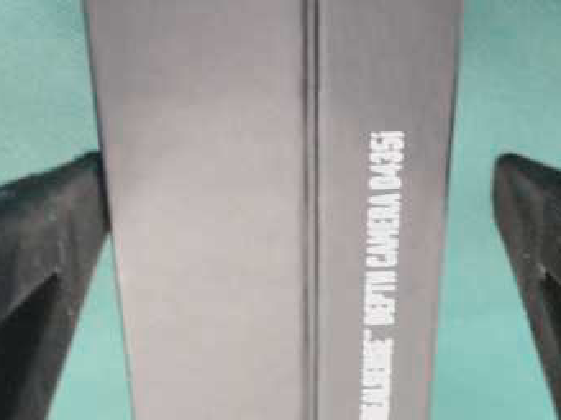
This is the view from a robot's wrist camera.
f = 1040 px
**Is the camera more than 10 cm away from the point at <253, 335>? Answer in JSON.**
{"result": true}

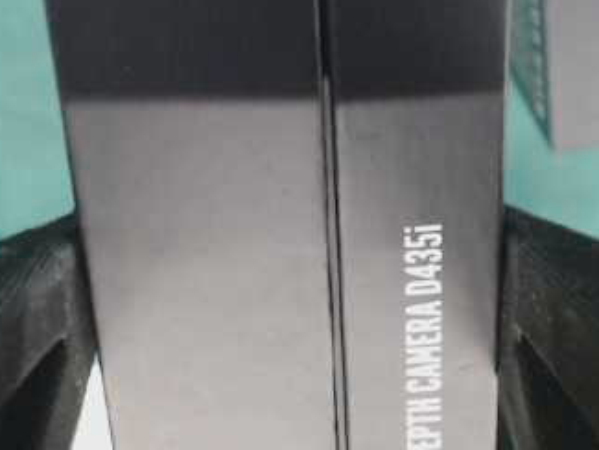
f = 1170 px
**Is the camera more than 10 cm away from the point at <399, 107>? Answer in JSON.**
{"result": true}

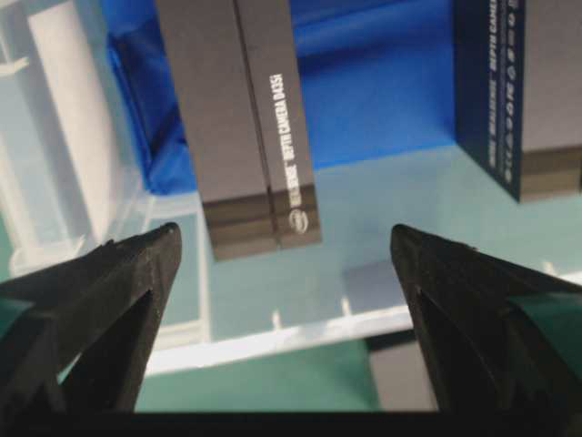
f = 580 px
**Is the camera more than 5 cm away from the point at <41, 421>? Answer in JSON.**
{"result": true}

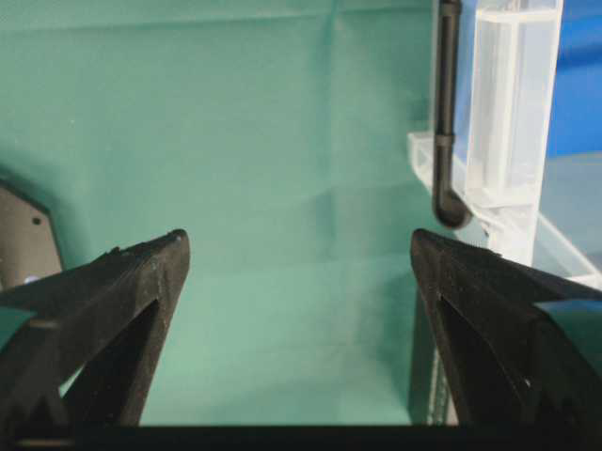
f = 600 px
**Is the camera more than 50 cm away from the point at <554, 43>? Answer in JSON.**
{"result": false}

